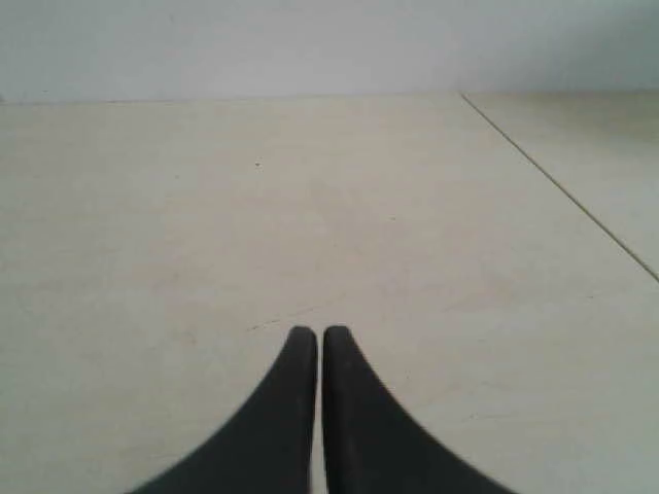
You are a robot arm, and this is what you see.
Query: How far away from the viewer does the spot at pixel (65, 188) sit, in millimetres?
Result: ~459 mm
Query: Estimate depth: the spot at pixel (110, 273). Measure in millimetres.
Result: ~371 mm
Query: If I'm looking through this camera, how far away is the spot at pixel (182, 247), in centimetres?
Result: ~40.1 cm
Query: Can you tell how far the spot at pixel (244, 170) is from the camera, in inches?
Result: ~20.0 in
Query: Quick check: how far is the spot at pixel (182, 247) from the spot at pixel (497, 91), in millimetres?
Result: ~522 mm
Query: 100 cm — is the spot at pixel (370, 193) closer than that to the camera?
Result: yes
